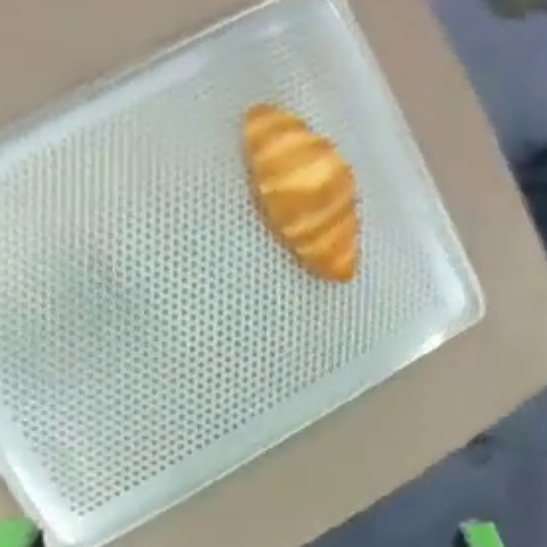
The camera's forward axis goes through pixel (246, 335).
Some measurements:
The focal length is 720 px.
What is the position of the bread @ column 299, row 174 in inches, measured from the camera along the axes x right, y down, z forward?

[1.5, -4.5, 19.5]

